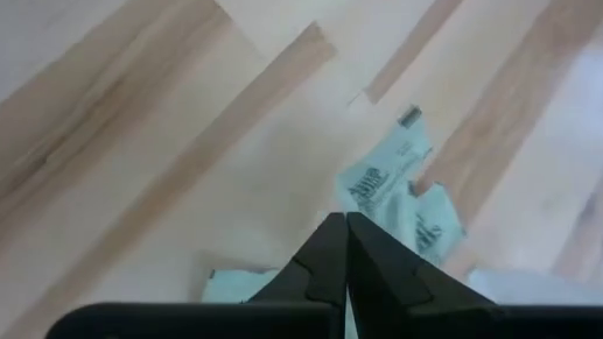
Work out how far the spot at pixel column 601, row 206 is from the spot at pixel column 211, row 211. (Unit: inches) 11.4 in
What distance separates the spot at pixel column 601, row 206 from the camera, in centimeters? 27.4 cm
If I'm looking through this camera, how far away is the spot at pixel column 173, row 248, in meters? 0.130 m
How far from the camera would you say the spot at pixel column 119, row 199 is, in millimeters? 120 mm
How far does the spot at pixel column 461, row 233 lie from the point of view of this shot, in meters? 0.188 m
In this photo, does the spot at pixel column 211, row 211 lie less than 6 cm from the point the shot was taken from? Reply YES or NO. NO
